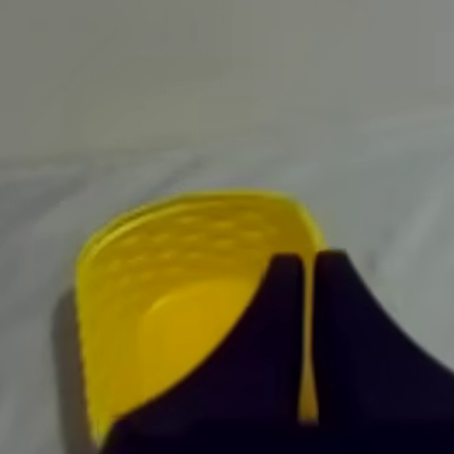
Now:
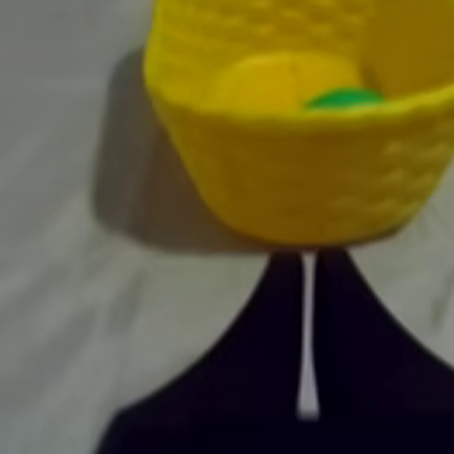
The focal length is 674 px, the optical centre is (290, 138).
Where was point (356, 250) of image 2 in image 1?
out of view
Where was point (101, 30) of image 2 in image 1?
[32, 259]
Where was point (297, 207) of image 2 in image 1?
out of view
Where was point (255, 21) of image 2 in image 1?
[165, 267]
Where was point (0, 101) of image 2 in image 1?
out of view
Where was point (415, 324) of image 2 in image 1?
out of view
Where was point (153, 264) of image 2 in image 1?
out of view
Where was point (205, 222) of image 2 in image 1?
out of view
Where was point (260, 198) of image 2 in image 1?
out of view
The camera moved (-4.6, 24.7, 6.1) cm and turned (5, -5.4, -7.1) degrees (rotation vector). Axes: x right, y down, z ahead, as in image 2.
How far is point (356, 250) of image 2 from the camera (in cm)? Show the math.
Same point in image 1: out of view, so can't triangulate
Estimated depth ≈ 39.4 cm
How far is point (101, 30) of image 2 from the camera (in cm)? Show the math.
Same point in image 1: (32, 259)
Lens distortion: too large to triangulate
Estimated depth ≈ 58.8 cm
